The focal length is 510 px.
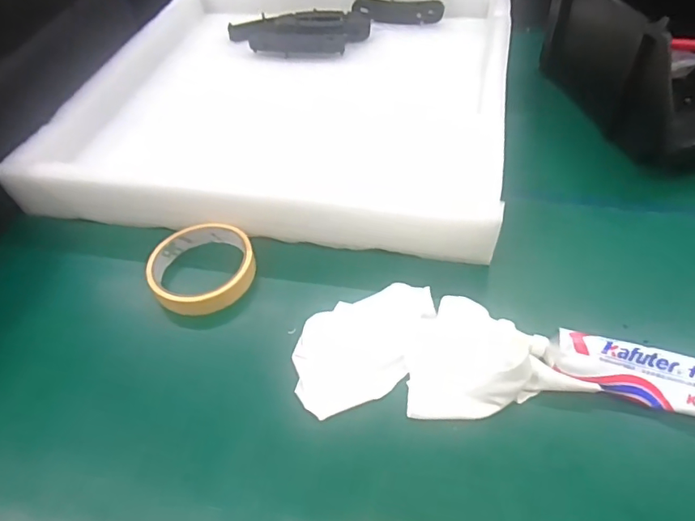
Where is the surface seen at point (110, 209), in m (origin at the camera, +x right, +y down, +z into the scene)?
(-0.232, -0.049, 0.501)

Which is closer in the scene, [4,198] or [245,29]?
[4,198]

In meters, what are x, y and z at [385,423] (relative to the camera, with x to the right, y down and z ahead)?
(0.026, 0.110, 0.343)

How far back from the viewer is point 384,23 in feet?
2.273

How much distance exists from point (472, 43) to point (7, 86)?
500 mm

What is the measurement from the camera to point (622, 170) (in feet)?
1.628

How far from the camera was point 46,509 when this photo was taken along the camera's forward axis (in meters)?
0.322

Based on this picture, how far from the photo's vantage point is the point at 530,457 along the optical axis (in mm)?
324

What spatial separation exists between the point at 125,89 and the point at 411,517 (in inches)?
20.98

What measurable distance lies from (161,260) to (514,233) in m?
0.308

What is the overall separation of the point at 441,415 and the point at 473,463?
36 millimetres

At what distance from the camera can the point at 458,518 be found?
29.8 cm

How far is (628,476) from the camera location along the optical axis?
313 millimetres

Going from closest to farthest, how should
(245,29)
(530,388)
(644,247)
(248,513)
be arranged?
1. (248,513)
2. (530,388)
3. (644,247)
4. (245,29)

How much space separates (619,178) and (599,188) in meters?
0.029

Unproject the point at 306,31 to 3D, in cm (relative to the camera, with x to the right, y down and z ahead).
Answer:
(-5.2, -29.5, 66.1)

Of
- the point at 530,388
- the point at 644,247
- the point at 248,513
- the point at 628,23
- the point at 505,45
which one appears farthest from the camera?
the point at 505,45

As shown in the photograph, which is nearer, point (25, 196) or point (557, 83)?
point (25, 196)

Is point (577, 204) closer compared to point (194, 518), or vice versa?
point (194, 518)

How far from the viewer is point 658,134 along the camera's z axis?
0.451 m

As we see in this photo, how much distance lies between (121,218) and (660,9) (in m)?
0.620

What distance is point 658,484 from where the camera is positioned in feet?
1.016

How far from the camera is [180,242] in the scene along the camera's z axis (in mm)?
465
